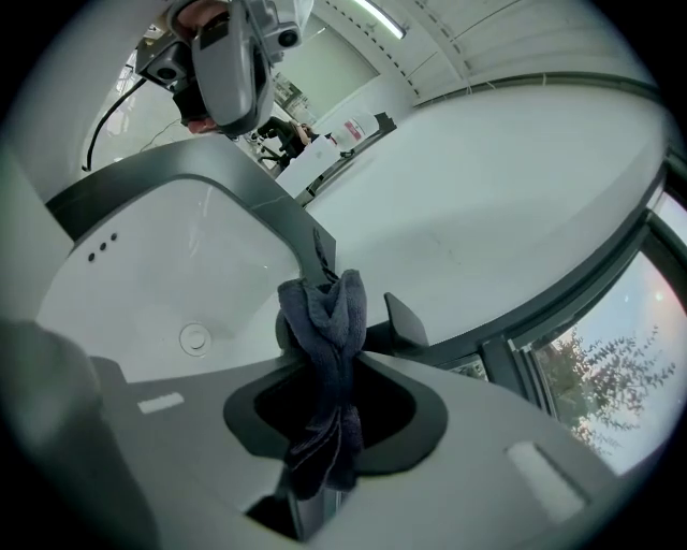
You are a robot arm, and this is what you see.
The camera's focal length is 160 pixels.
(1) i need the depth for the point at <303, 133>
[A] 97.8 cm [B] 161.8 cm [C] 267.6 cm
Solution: [B]
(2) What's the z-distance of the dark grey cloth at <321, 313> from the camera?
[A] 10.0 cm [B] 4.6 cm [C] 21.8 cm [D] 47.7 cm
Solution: [A]
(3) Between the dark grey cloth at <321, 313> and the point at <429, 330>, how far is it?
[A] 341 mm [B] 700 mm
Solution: [A]
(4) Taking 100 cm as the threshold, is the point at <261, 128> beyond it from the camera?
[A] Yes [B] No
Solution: [A]
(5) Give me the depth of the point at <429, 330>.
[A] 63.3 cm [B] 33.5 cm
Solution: [B]
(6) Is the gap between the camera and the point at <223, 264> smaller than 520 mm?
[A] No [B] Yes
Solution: [B]
